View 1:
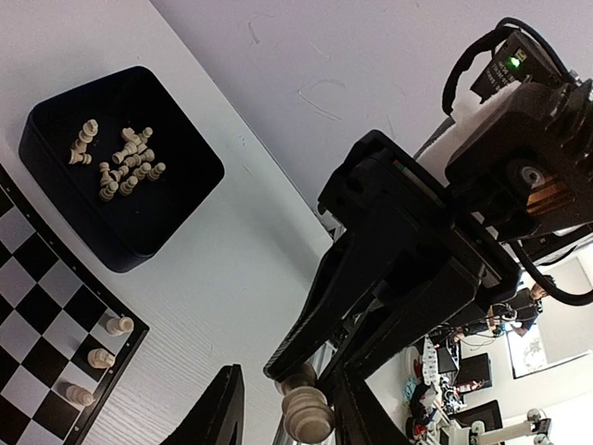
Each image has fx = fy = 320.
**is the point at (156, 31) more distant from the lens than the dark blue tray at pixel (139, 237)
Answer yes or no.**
Yes.

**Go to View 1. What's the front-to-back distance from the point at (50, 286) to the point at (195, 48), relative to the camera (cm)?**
33.1cm.

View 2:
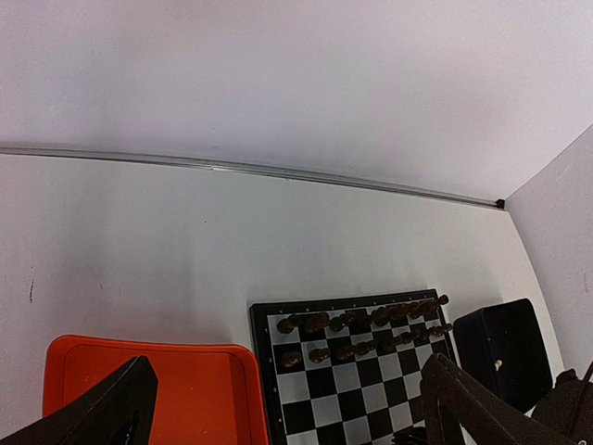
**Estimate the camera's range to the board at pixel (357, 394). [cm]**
30.5cm.

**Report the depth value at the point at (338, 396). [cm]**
29.8cm.

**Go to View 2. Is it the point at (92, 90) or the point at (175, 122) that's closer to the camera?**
The point at (92, 90).

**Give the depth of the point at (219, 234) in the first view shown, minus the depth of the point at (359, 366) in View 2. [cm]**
10.0cm.

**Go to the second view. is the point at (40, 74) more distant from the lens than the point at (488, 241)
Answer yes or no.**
No.

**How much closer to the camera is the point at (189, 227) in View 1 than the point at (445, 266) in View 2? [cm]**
10.0cm.

